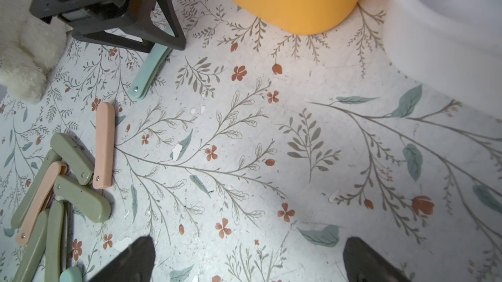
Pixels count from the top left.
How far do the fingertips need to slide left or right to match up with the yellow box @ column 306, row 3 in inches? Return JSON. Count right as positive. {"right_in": 1.6}
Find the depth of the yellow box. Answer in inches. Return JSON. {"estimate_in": 5.7}
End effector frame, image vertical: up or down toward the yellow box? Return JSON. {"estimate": "up"}
